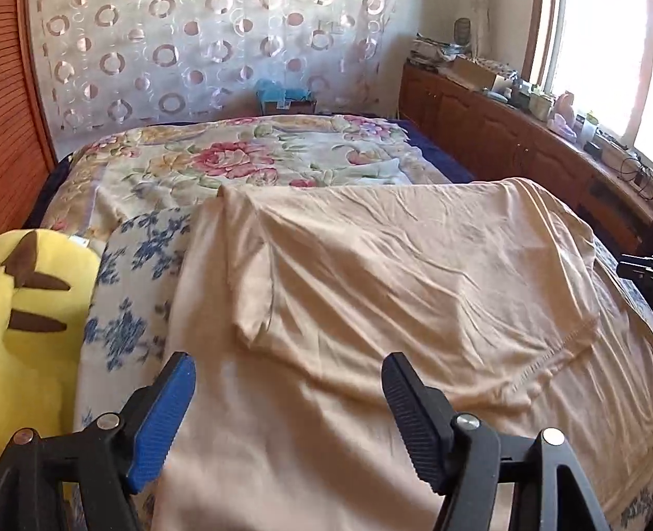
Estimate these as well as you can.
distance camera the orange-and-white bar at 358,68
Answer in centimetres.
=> Orange-and-white bar not found.
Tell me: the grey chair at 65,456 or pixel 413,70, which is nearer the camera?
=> Not in this picture.
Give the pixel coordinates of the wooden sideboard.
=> 493,121
